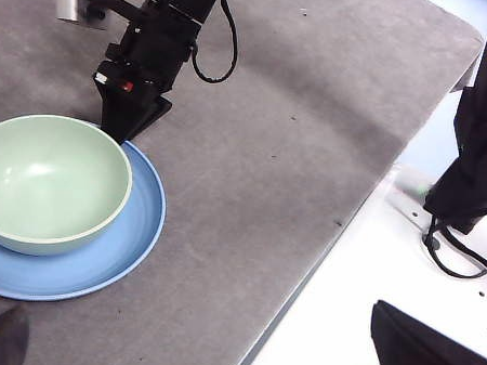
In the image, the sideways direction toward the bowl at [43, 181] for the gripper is left.
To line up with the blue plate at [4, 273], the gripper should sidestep left.
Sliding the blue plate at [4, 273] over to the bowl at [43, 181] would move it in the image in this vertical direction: up.
